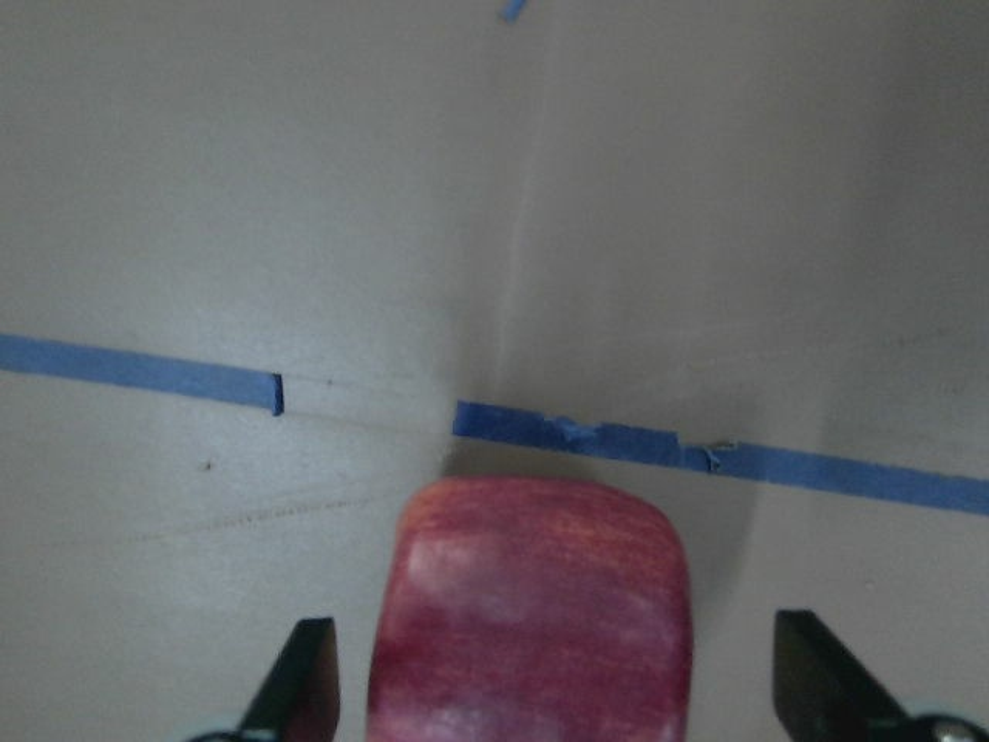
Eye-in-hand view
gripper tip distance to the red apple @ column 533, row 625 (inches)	1.0
